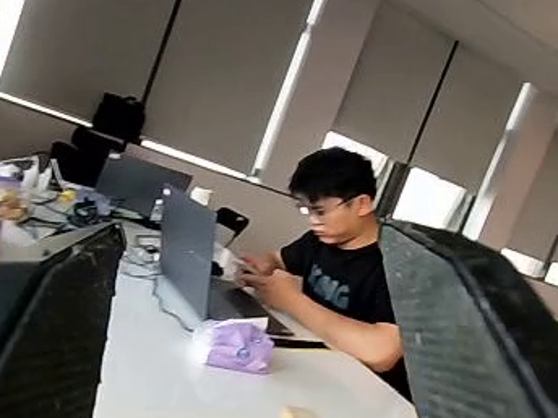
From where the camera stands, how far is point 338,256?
1.365m

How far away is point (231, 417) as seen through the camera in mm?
682

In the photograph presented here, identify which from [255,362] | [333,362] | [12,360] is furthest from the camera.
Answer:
[333,362]

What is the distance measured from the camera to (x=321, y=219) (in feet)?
4.261

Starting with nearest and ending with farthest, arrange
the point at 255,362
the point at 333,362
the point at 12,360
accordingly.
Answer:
1. the point at 12,360
2. the point at 255,362
3. the point at 333,362

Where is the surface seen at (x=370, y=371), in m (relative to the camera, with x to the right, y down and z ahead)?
(0.197, 0.355, 1.098)

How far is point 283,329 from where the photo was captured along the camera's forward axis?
1.131m

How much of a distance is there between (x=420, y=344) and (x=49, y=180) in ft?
5.272

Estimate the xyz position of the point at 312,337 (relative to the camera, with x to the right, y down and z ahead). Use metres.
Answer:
(0.076, 0.302, 1.168)

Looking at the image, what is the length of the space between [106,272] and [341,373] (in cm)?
99.4

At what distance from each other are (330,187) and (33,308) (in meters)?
1.218

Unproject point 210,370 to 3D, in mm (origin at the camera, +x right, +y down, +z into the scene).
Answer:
(-114, 265, 804)

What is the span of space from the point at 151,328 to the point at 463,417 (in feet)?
2.858

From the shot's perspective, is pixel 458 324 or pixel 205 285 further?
pixel 205 285

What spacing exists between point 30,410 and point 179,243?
3.493 feet

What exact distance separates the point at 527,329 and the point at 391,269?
0.036 meters

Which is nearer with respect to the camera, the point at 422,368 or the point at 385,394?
the point at 422,368

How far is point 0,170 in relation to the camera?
138.2 cm

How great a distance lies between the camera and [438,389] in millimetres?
77

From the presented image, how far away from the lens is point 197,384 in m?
0.735

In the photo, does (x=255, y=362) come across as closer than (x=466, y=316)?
No

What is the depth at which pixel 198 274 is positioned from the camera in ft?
3.287

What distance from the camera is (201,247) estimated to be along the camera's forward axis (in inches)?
39.26
